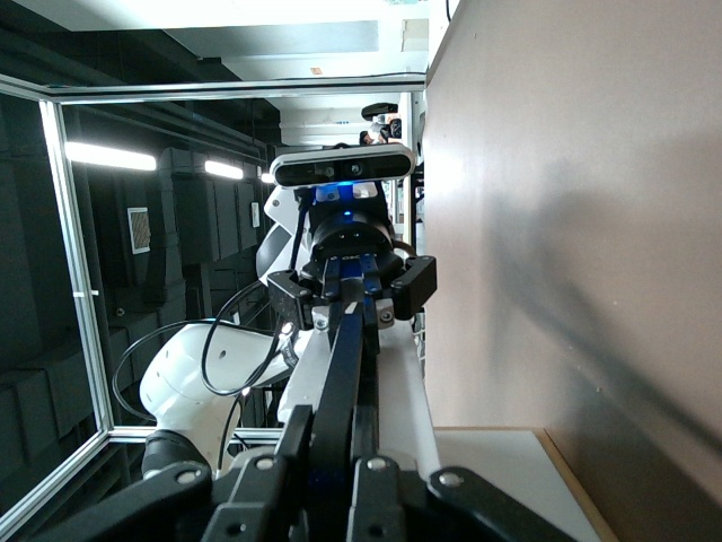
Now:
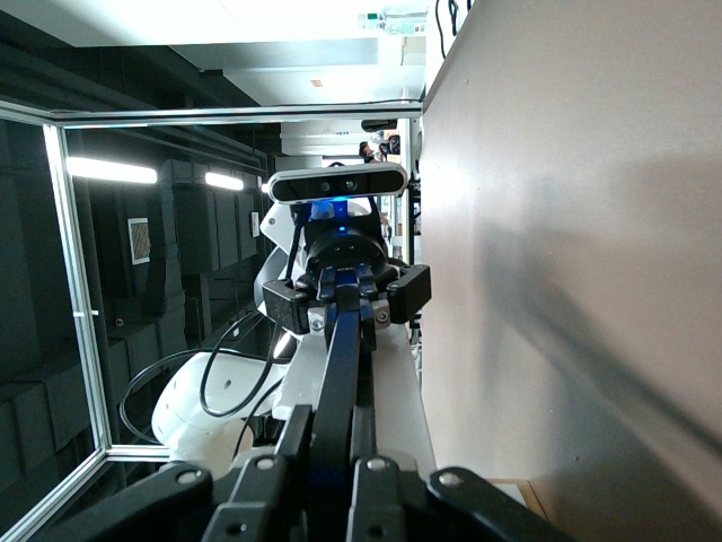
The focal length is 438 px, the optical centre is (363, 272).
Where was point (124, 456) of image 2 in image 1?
[127, 437]
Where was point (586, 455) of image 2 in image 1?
[610, 384]
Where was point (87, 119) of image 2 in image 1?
[84, 94]
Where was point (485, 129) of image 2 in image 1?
[495, 78]
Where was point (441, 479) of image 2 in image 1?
on the gripper
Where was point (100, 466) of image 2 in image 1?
[103, 448]
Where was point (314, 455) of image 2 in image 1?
on the gripper
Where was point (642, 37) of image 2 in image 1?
out of view
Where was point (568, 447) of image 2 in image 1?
[589, 382]
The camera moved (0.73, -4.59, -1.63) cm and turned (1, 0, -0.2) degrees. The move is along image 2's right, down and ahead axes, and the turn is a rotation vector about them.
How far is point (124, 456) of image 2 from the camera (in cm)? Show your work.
Same point in image 1: (127, 437)
Lens distortion: small
Corrected for the turn = (127, 437) rotated by (-1, 0, 0.2) degrees = (125, 445)
Shift in y = 445 - 456 = -11 px
Pixels from centre = 445 - 272 = 173 px
Depth = (focal length · move down - pixels from centre · move ahead) / shift = (438 · (-4.59) - 173 · (-1.63)) / (-11) = (-2010.42 - (-281.99)) / (-11) = -1728.43 / (-11) = 157.1 cm
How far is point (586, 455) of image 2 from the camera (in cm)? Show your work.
Same point in image 1: (610, 384)
Lens distortion: small
Corrected for the turn = (610, 384) rotated by (-1, 0, 0.2) degrees = (611, 393)
Shift in y = 393 - 455 = -62 px
Pixels from centre = 393 - 272 = 121 px
Depth = (focal length · move down - pixels from centre · move ahead) / shift = (438 · (-4.59) - 121 · (-1.63)) / (-62) = (-2010.42 - (-197.23)) / (-62) = -1813.19 / (-62) = 29.2 cm
